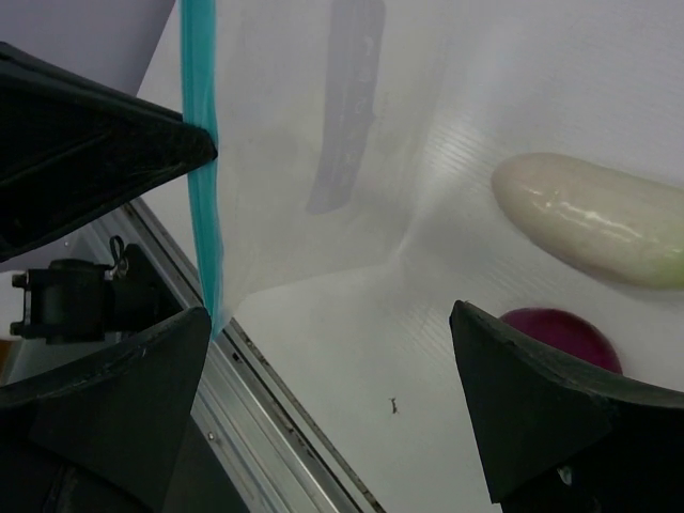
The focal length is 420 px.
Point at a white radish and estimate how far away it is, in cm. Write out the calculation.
Position in the image: (609, 221)
Opposite edges: (577, 268), (606, 168)
Size in the image = sqrt((606 - 577)^2 + (268 - 168)^2) = 104 px
Actual size ≈ 5.7 cm
Depth = focal length * actual size / size in the image = 420 * 5.7 / 104 = 23.0 cm
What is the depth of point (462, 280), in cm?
31.3
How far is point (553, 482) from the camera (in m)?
0.079
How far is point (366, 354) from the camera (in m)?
0.356
